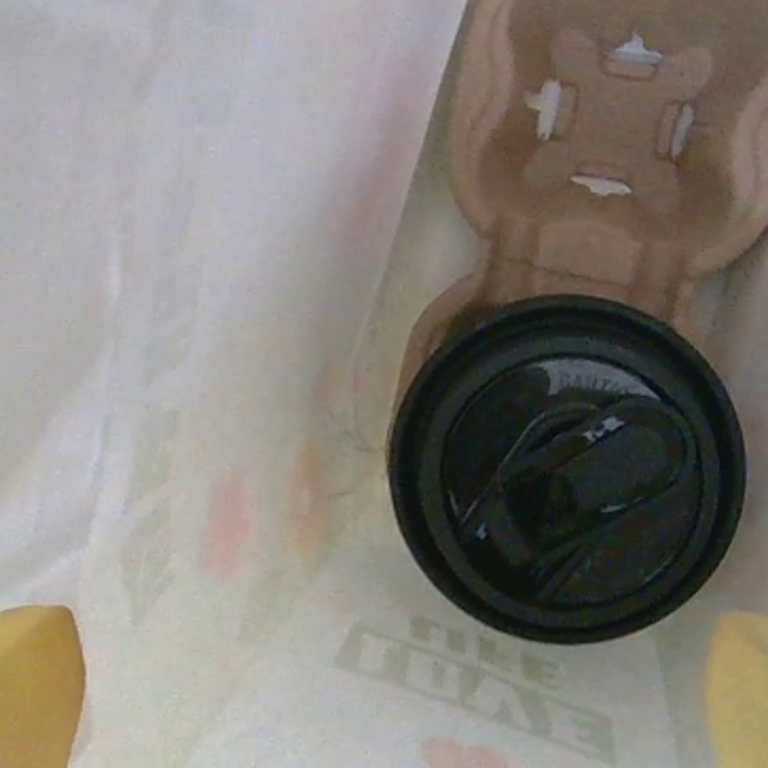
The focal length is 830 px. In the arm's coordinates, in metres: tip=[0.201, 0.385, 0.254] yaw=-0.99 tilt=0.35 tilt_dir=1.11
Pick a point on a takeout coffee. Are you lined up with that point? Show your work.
Takeout coffee: pixel (570, 470)
Going straight down, the gripper lands at: (478, 413)
Offset right in the picture ≈ 0.023 m
Offset up in the picture ≈ -0.010 m
Picture right, in the arm's axes = (cos(yaw), sin(yaw)) = (cos(-0.99), sin(-0.99)) = (0.549, -0.836)
Picture up, in the arm's axes = (-sin(yaw), cos(yaw)) = (0.836, 0.549)
Move = offset right × picture right + offset up × picture up = 0.023 × (0.549, -0.836) + (-0.010) × (0.836, 0.549) = (0.004, -0.025) m
Target = tip + move = (0.201, 0.385) + (0.004, -0.025) = (0.205, 0.360) m
Distance to move = √(0.004² + (-0.025)²) = 0.025 m
Lined up (within 0.02 m)? 0.025 ≥ 0.02, so no
